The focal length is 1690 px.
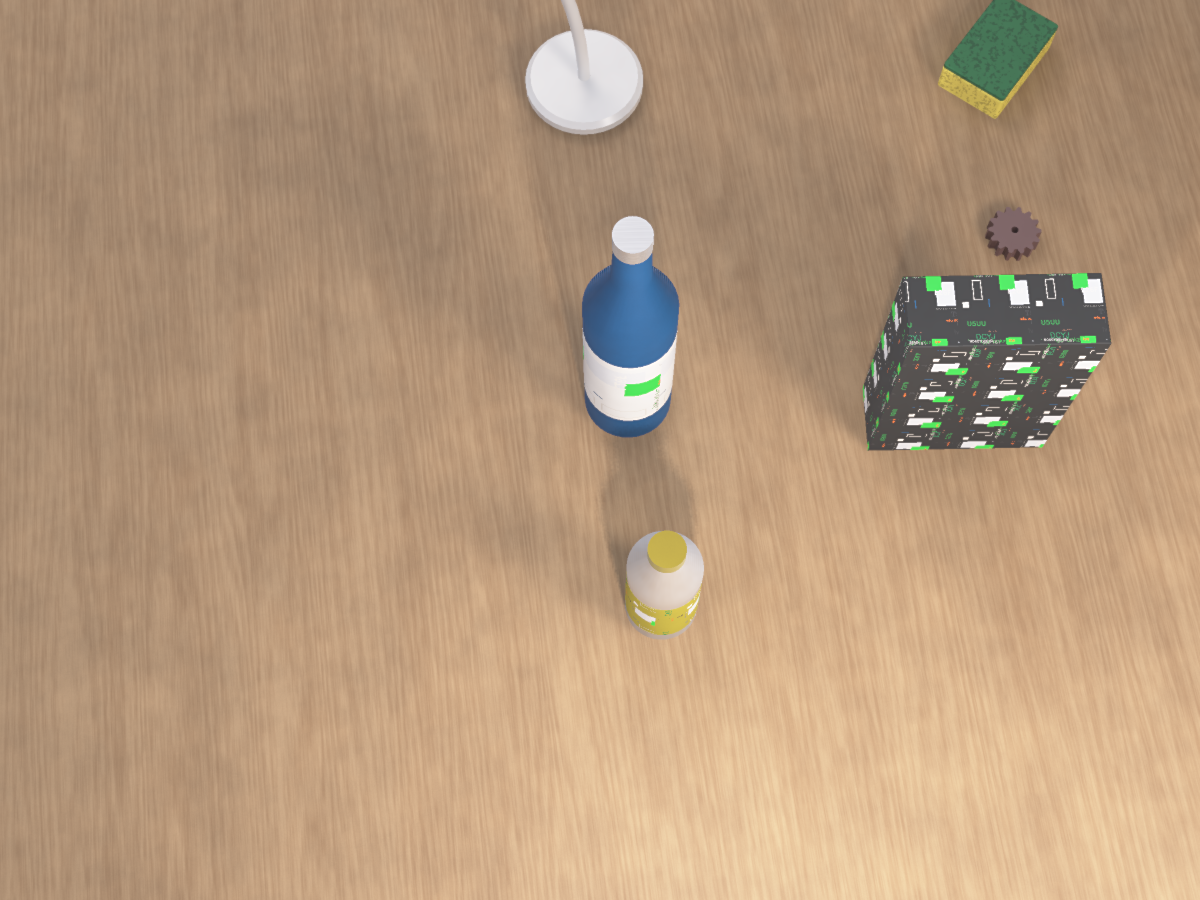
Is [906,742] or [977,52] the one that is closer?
[906,742]

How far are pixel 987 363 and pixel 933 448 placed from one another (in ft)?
0.60

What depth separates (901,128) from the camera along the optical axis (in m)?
1.59

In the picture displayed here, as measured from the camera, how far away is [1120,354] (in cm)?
150.7

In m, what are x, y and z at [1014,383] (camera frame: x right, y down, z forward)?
(0.328, -0.053, 1.340)

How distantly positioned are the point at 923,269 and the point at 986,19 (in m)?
0.26

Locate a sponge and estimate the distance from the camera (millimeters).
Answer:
(997, 55), 1576 millimeters

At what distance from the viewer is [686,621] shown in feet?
4.55

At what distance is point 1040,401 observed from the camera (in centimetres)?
137.7

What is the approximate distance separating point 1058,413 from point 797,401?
0.737 ft

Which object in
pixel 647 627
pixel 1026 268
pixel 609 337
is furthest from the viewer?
pixel 1026 268

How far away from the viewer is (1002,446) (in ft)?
4.83

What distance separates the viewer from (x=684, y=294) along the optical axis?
153.0cm

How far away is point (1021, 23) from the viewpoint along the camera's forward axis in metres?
1.59

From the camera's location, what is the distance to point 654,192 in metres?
1.57

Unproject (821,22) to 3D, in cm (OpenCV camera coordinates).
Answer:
(21.4, -41.2, 163.3)

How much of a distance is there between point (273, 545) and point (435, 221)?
1.106ft
